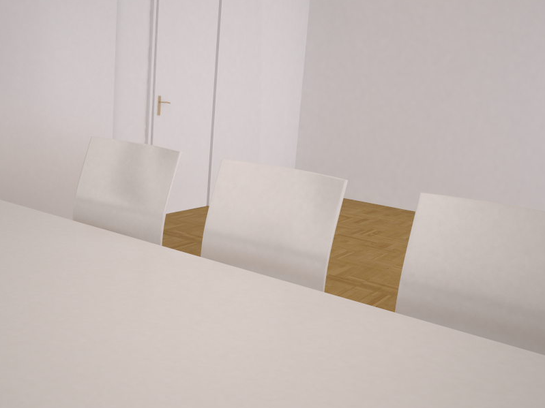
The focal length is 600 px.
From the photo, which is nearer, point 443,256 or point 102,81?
point 443,256

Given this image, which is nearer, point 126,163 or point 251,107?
point 126,163

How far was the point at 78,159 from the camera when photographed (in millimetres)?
4188

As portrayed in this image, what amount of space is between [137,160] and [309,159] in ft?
15.5

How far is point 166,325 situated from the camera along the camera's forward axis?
45.7 inches

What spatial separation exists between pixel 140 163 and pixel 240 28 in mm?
3747

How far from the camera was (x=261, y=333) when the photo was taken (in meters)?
1.16

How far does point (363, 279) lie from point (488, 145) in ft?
8.67

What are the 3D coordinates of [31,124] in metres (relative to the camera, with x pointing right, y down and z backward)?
(-1.53, -0.50, -3.83)

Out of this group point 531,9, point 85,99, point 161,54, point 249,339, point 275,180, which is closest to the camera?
point 249,339

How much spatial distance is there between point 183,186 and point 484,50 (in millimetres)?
3108

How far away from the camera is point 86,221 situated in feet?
7.79

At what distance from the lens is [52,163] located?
4009 millimetres

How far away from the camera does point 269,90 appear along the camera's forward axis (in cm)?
630

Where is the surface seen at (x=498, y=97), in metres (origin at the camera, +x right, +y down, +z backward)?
(2.14, -1.00, -5.71)

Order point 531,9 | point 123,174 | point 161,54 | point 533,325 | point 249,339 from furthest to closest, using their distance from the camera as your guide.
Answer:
point 531,9 > point 161,54 > point 123,174 > point 533,325 > point 249,339

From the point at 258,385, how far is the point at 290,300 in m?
0.40

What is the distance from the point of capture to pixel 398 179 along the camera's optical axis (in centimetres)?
635

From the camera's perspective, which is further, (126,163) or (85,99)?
(85,99)

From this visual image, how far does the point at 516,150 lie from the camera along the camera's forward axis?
568 centimetres

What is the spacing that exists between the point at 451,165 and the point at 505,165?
0.50 metres

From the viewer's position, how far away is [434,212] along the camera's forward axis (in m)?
1.67

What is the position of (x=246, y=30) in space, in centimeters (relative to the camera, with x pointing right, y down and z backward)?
(-25, -167, -580)
